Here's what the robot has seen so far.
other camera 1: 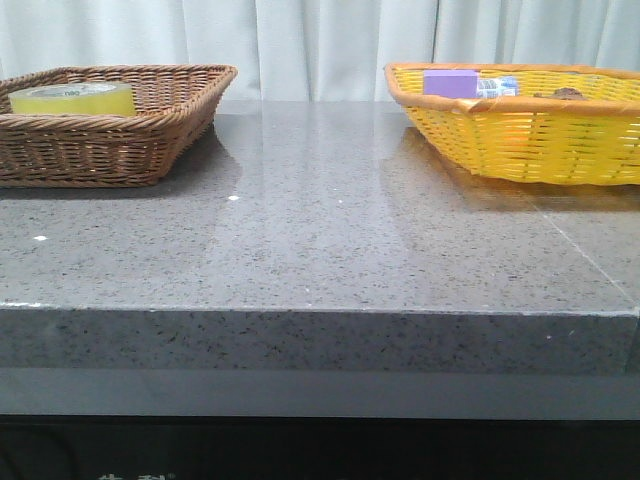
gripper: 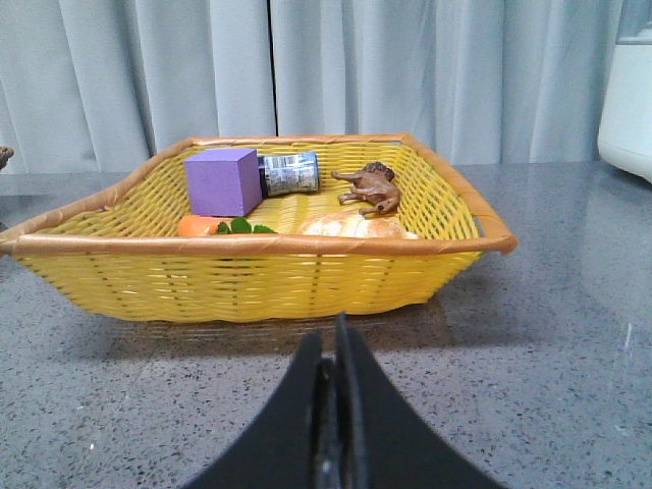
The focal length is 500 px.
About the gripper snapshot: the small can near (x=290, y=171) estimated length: 7 centimeters.
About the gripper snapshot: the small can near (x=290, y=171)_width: 4 centimeters.
